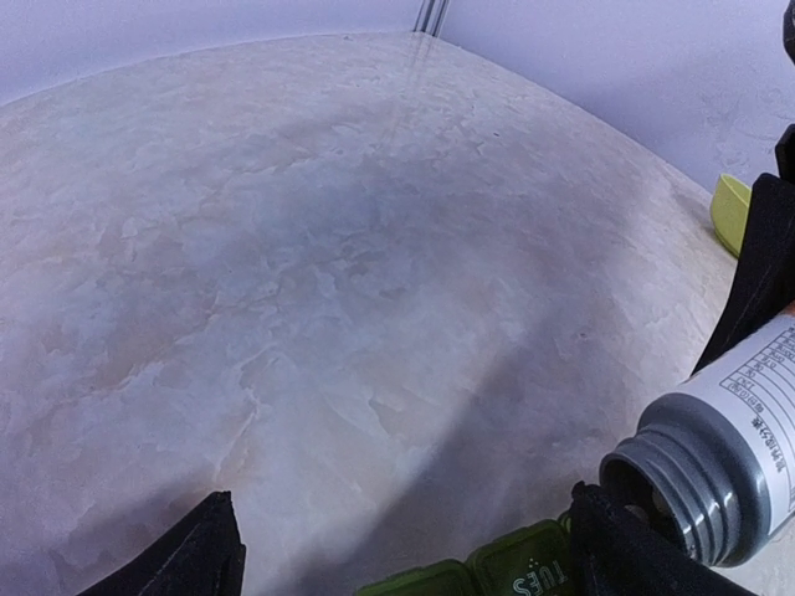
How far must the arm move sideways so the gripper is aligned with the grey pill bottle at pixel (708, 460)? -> 2.6 inches right
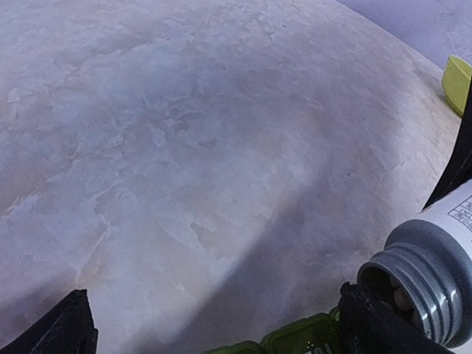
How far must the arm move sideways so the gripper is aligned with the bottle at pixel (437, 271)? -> 2.5 inches right
